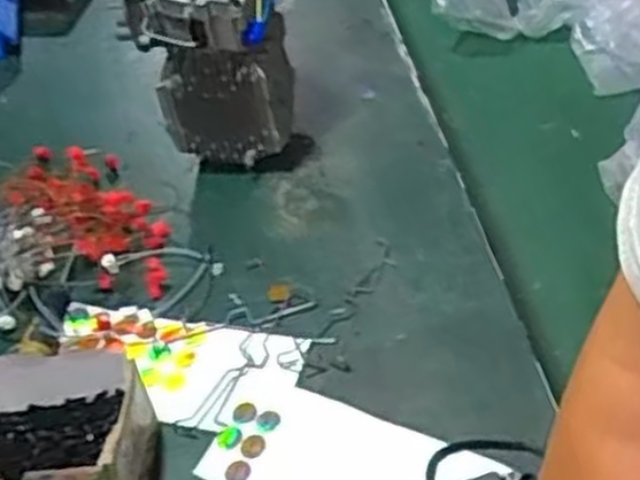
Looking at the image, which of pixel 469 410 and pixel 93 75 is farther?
pixel 93 75

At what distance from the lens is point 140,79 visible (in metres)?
1.236

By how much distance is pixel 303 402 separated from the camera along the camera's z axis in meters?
0.816

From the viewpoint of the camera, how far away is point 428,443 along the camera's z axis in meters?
0.771

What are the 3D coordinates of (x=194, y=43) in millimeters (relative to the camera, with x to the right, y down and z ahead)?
(-125, -198, 921)

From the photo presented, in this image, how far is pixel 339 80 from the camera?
3.781ft

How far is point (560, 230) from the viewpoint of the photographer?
182.6cm

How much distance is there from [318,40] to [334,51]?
0.095 feet

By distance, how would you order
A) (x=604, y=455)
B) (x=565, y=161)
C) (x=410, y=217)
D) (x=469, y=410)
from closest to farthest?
1. (x=604, y=455)
2. (x=469, y=410)
3. (x=410, y=217)
4. (x=565, y=161)

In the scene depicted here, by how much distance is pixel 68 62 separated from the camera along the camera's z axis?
4.245 feet

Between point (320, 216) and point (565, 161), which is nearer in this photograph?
point (320, 216)

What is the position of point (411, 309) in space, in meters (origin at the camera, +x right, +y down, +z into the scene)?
(0.088, 0.066, 0.871)

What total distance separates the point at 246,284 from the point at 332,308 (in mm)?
94

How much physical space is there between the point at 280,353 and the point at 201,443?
0.108 meters

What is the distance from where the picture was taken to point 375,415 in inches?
31.45

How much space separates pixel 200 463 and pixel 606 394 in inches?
18.96

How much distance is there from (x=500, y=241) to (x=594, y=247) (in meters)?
0.189

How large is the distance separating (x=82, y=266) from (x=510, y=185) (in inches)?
47.68

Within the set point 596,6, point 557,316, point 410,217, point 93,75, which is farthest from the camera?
point 596,6

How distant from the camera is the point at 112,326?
897mm

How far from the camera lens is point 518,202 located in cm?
191.0

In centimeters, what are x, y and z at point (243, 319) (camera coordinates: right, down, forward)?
(-7.3, 7.6, 89.0)

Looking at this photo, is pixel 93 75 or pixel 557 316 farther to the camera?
pixel 557 316
